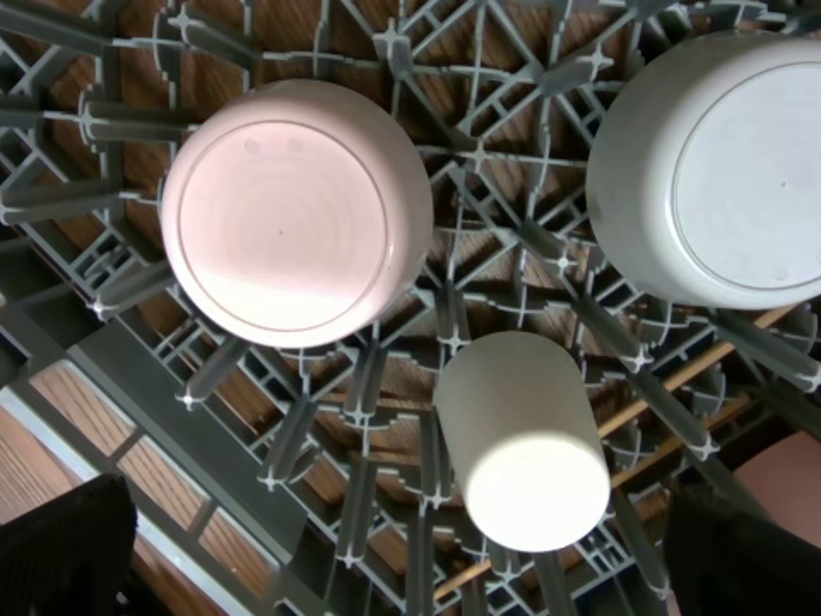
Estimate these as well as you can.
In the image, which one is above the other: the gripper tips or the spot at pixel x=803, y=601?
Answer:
the gripper tips
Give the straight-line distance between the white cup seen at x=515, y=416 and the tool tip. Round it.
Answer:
13 cm
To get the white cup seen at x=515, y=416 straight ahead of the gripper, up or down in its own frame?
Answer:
down
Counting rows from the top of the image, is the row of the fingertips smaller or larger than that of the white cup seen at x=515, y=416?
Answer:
larger
